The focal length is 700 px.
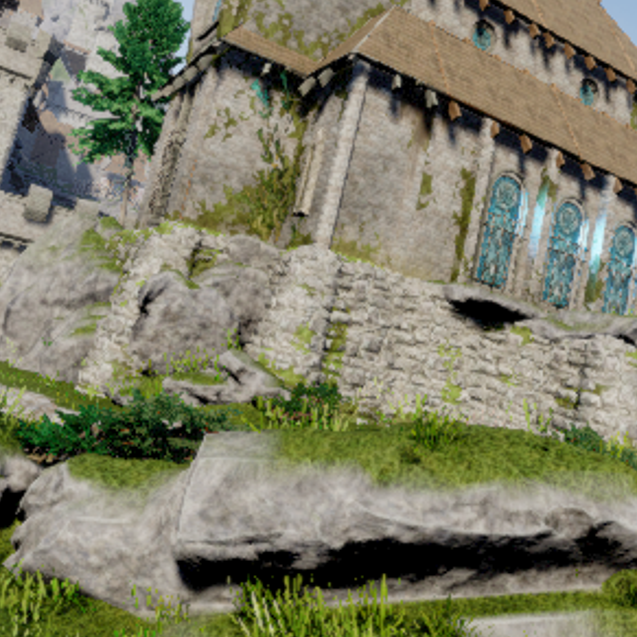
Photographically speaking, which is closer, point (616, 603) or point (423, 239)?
point (616, 603)

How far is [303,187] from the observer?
21018 mm

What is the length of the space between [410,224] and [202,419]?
10.9 metres

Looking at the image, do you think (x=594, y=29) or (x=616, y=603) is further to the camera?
(x=594, y=29)

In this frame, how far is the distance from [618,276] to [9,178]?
64107mm

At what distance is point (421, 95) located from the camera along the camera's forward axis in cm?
2088

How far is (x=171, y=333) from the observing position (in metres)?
18.6

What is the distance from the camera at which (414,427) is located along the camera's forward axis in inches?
389

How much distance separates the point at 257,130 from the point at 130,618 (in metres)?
15.4

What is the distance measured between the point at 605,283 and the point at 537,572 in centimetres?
1819

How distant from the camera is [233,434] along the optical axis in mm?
10271

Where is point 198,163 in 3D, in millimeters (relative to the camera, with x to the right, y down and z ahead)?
(-3622, -4815, 21009)

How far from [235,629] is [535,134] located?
1863 cm

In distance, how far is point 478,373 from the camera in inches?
794

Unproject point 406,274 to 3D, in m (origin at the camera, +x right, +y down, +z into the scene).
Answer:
(2.68, -1.43, 21.03)

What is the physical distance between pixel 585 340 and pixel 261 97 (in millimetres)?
12114

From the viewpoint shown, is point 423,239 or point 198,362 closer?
point 198,362

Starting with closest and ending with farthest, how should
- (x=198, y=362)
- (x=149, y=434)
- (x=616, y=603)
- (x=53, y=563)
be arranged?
(x=616, y=603), (x=53, y=563), (x=149, y=434), (x=198, y=362)

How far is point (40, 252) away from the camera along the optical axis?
27571 millimetres

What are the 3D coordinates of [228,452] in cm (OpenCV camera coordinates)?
(-116, 169, 966)

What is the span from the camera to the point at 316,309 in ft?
60.6

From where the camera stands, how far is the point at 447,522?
849 centimetres

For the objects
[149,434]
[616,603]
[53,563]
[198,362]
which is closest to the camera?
[616,603]
